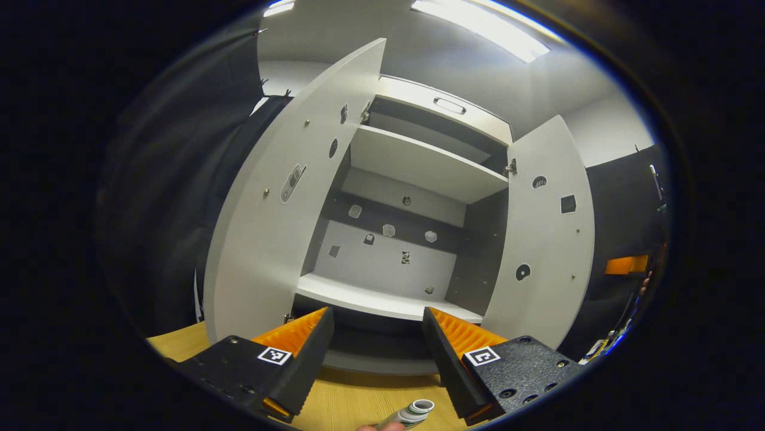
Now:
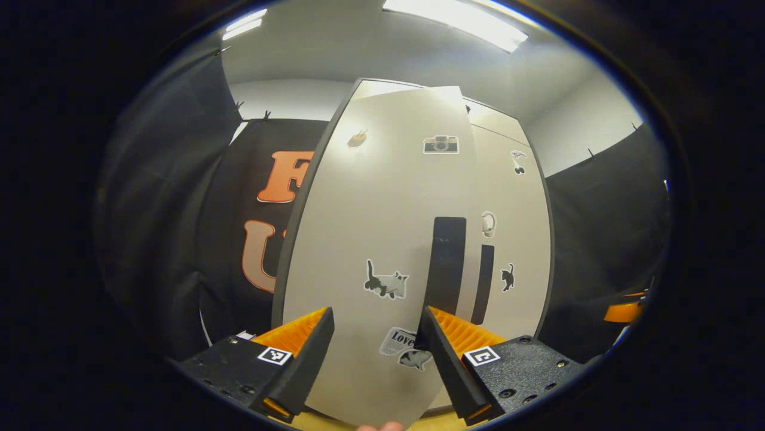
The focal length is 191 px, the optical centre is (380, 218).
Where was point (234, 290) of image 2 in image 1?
hidden
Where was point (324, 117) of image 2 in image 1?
hidden
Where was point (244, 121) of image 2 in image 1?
[265, 96]
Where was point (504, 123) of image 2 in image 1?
[495, 124]
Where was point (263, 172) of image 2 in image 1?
hidden
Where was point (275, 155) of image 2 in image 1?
hidden
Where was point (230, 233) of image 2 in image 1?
hidden
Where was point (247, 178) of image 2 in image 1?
hidden
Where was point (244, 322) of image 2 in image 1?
hidden
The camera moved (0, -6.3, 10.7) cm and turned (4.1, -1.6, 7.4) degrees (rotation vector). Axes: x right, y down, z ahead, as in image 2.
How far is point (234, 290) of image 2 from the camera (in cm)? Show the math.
Same point in image 1: hidden, so can't triangulate
Estimated depth ≈ 57.1 cm
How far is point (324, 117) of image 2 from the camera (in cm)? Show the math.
Same point in image 1: hidden, so can't triangulate
Estimated depth ≈ 91.2 cm
